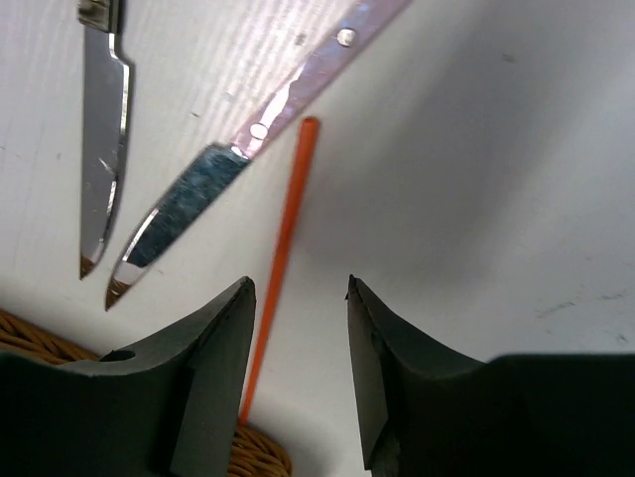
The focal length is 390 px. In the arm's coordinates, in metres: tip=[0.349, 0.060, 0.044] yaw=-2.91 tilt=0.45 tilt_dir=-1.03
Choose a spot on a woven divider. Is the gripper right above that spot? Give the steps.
Woven divider: pixel (256, 456)
Spot straight below the gripper: (314, 248)
Error right in the picture ≈ -0.031 m
Error up in the picture ≈ -0.131 m
Picture right, in the arm's axes = (cos(yaw), sin(yaw)) = (cos(-2.91), sin(-2.91)) = (-0.973, -0.230)
Picture up, in the arm's axes = (-sin(yaw), cos(yaw)) = (0.230, -0.973)
Move = error right × picture right + error up × picture up = -0.031 × (-0.973, -0.230) + (-0.131) × (0.230, -0.973) = (0.000, 0.135) m
Goal = tip + move = (0.349, 0.060) + (0.000, 0.135) = (0.349, 0.195) m
Length of the move = √(0.000² + 0.135²) = 0.135 m
Lined up (within 0.02 m)? 0.135 ≥ 0.02, so no
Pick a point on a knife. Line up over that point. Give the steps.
Knife: pixel (106, 74)
Spot straight below the gripper: (314, 248)
Error right in the picture ≈ -0.084 m
Error up in the picture ≈ 0.072 m
Picture right, in the arm's axes = (cos(yaw), sin(yaw)) = (cos(-2.91), sin(-2.91)) = (-0.973, -0.230)
Picture up, in the arm's axes = (-sin(yaw), cos(yaw)) = (0.230, -0.973)
Move = error right × picture right + error up × picture up = -0.084 × (-0.973, -0.230) + 0.072 × (0.230, -0.973) = (0.098, -0.051) m
Goal = tip + move = (0.349, 0.060) + (0.098, -0.051) = (0.447, 0.009) m
Length of the move = √(0.098² + (-0.051)²) = 0.110 m
Lined up to begin with (within 0.02 m)? 0.110 ≥ 0.02, so no
